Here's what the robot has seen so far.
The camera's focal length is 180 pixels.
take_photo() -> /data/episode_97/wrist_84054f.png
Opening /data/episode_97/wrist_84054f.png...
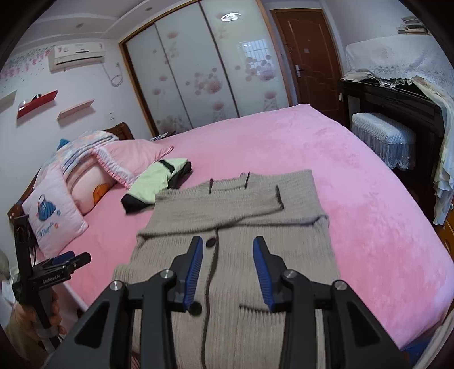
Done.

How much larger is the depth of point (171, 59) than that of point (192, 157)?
Roughly 788 mm.

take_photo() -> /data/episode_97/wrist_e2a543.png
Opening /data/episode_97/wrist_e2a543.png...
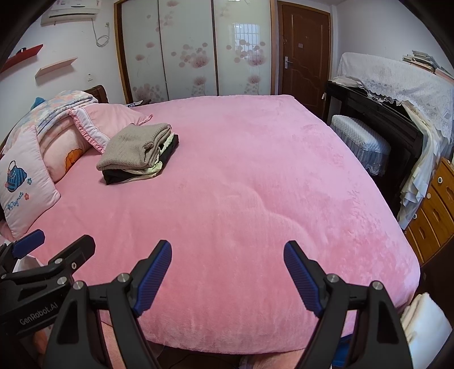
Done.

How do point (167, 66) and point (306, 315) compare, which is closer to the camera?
Point (306, 315), it seems.

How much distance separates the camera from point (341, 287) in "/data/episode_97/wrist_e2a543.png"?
62 mm from the camera.

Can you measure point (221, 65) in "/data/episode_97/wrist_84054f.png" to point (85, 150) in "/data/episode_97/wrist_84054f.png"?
About 1839 mm apart.

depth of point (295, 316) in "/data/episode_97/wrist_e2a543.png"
Point (295, 316) in "/data/episode_97/wrist_e2a543.png" sits about 233 mm away.

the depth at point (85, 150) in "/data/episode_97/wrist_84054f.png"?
Estimated at 781 mm.

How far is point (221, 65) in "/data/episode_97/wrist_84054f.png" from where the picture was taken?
Maybe 1731 mm.

